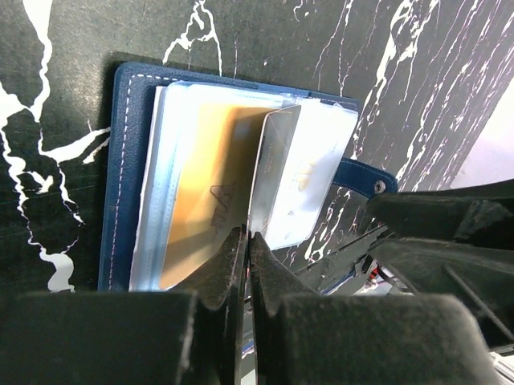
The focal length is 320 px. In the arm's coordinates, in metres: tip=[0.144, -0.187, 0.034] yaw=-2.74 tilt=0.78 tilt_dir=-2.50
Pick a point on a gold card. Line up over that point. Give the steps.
Gold card: pixel (217, 176)
Where the gripper would land: (226, 217)
Gap right in the picture: about -0.002 m
Gap up in the picture: about 0.028 m
Picture right, in the arm's axes = (cos(yaw), sin(yaw)) = (cos(-2.74), sin(-2.74)) = (-0.920, -0.391)
Picture up, in the arm's axes = (-sin(yaw), cos(yaw)) = (0.391, -0.920)
Move = gap right * picture right + gap up * picture up = -0.002 * (-0.920, -0.391) + 0.028 * (0.391, -0.920) = (0.013, -0.025) m
New position = tip + move = (0.144, -0.187) + (0.013, -0.025) = (0.157, -0.212) m
Distance to move = sqrt(0.013^2 + (-0.025)^2) = 0.028 m
Already lined up (within 0.02 m)? 0.028 >= 0.02, so no
